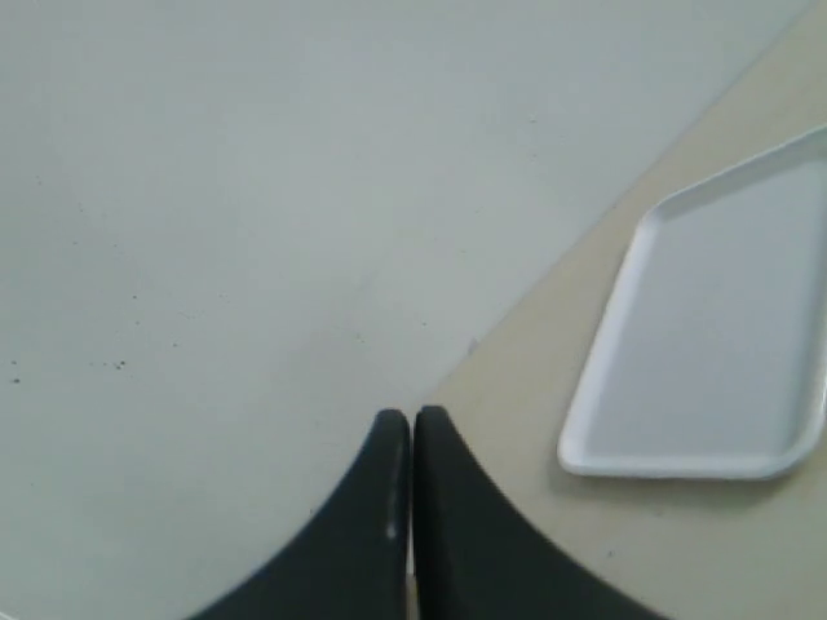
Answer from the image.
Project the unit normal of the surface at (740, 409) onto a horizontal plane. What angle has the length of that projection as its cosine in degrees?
90 degrees
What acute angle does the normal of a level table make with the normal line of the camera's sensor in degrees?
75 degrees
